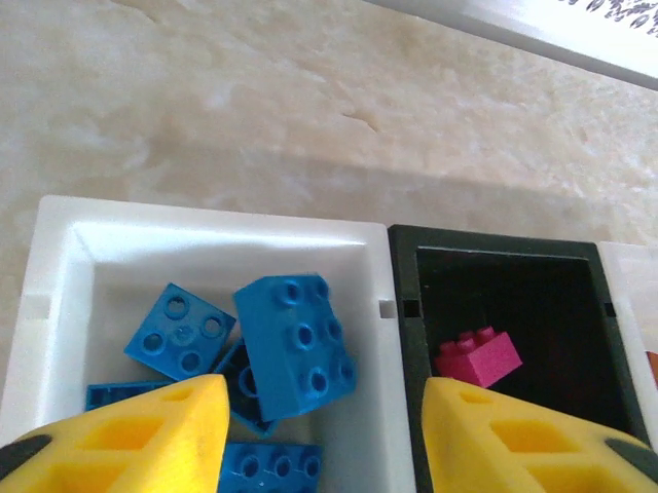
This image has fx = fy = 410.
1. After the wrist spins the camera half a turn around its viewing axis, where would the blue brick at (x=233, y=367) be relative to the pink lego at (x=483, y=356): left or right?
Right.
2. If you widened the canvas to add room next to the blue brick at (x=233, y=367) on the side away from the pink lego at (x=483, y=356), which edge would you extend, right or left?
Left.
